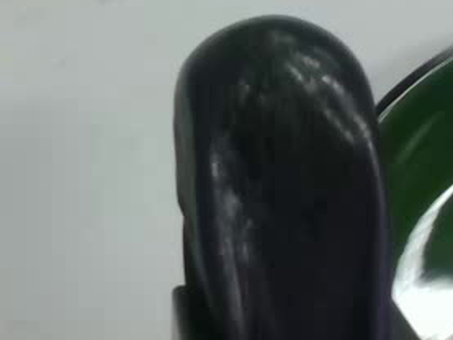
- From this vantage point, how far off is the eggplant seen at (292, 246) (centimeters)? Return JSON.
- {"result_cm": 15.4}
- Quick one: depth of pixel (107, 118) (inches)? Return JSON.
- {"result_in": 14.7}
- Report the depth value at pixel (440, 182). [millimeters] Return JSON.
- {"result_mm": 364}
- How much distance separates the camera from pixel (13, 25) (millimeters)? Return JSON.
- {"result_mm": 391}
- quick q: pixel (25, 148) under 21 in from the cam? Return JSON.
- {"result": true}
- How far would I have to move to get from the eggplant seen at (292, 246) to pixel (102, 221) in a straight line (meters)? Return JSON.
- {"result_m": 0.205}
